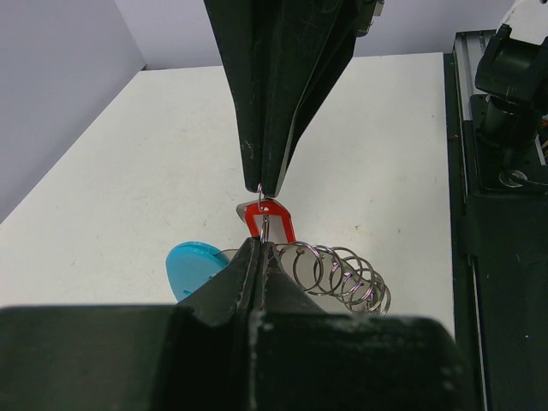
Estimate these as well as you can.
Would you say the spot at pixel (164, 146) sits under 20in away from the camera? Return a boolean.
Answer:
false
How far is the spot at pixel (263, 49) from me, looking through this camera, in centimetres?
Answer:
around 11.0cm
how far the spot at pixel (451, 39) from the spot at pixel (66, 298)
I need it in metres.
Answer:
around 0.797m
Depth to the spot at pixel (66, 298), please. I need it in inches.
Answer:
around 17.5in
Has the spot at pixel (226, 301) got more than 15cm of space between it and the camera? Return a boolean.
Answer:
false
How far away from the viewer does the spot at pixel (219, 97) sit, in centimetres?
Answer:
around 69.0cm
